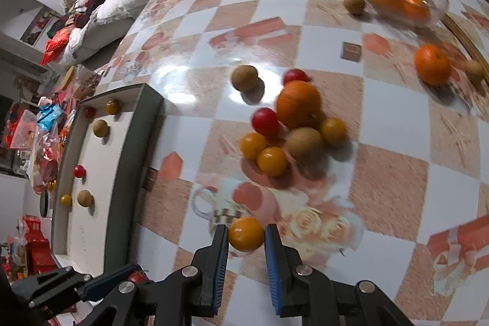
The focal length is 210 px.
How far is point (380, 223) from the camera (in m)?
0.130
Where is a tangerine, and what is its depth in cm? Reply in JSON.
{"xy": [298, 103], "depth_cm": 13.4}
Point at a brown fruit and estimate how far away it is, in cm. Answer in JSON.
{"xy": [304, 142], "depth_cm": 13.9}
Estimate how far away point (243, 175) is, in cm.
17.6
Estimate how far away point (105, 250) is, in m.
0.177
